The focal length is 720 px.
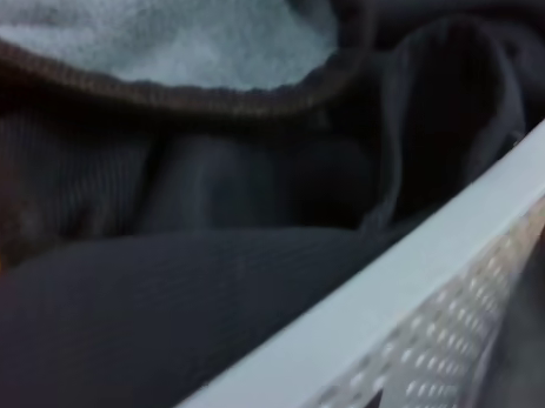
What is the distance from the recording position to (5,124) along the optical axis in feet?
0.402

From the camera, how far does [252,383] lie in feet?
0.287

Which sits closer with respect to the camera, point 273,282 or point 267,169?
point 273,282

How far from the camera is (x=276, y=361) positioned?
90 millimetres

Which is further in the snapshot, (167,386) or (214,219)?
(214,219)

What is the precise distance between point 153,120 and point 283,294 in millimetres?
52

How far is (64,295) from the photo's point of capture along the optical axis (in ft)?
0.290

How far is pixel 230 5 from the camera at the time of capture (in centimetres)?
15.2

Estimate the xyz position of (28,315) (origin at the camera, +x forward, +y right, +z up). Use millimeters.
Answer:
(86, -29, -13)

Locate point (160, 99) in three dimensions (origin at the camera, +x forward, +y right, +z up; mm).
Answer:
(132, -21, 19)

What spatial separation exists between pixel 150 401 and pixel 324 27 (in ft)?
0.313

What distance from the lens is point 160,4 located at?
147 millimetres

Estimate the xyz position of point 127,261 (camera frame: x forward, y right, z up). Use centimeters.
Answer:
(9.4, -1.9, -0.8)

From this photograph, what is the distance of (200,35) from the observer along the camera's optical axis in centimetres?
14.9

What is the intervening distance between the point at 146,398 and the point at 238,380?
0.44 inches

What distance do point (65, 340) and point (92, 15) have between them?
7.8 centimetres

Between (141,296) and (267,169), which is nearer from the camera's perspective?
(141,296)

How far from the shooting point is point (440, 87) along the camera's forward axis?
0.439ft

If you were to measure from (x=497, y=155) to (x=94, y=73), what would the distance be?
0.241ft

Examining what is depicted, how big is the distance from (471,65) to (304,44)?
3.8 centimetres

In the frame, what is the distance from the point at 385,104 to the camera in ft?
0.423
